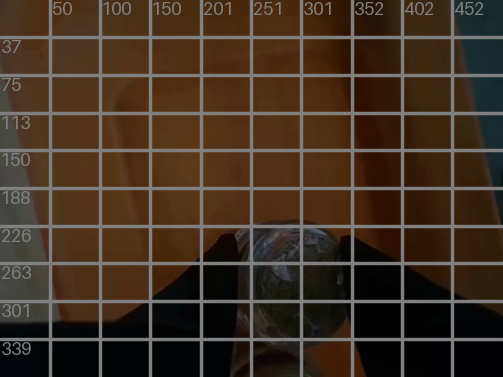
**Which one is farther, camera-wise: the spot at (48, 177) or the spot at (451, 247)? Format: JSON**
{"answer": "spot at (48, 177)"}

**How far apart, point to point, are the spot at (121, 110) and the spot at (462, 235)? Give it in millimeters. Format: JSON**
{"answer_mm": 148}

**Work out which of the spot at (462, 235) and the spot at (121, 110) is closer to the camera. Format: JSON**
{"answer": "spot at (462, 235)"}

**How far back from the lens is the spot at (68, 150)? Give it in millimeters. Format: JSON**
{"answer_mm": 152}

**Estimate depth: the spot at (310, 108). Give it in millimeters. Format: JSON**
{"answer_mm": 163}

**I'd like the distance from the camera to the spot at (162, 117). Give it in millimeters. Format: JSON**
{"answer_mm": 157}

